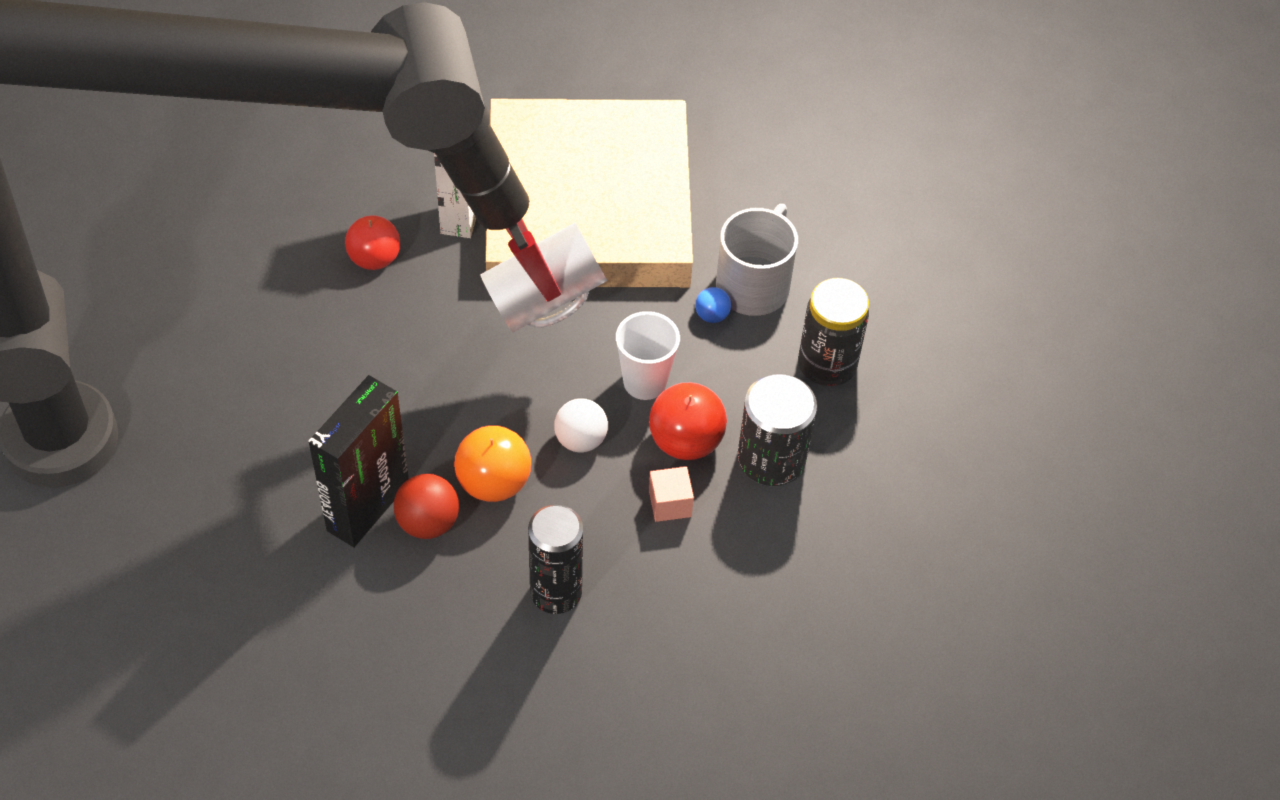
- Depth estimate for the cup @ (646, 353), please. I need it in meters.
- ~2.07 m
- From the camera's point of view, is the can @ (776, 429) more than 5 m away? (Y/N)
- N
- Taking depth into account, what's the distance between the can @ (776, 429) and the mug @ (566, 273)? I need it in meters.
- ~0.27 m
